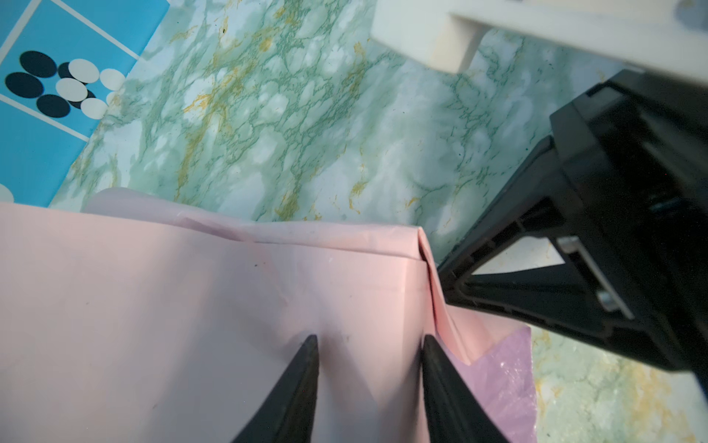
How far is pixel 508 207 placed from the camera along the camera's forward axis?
0.272 feet

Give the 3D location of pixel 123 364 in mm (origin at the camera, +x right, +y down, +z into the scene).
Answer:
(-104, 63, 105)

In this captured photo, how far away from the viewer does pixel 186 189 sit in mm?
234

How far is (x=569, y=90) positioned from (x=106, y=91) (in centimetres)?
50.2

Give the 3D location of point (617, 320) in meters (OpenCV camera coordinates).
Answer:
(0.072, 0.031, 0.071)

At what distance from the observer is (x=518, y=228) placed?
0.080 meters

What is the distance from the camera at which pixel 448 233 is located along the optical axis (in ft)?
0.529

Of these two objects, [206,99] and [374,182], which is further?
[206,99]

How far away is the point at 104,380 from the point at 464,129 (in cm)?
22.4

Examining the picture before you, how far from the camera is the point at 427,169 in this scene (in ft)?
0.570

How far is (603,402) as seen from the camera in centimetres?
12.5

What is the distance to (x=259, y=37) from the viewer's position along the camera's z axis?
0.816 ft

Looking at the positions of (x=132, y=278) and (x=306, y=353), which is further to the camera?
(x=132, y=278)

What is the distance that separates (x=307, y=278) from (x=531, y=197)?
0.266ft

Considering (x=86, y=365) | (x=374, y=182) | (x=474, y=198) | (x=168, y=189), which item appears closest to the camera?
(x=86, y=365)

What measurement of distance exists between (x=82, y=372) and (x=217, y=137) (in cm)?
18.4

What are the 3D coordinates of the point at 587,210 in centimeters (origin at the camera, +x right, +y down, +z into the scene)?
(5.4, 0.1, 6.1)

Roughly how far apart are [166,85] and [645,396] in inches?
17.52

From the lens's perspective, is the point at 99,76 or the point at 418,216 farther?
the point at 99,76

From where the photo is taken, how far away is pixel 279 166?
0.688ft

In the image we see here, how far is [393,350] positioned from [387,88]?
0.174 m

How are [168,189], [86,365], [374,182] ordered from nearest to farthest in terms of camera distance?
[86,365]
[374,182]
[168,189]

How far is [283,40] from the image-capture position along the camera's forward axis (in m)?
0.239
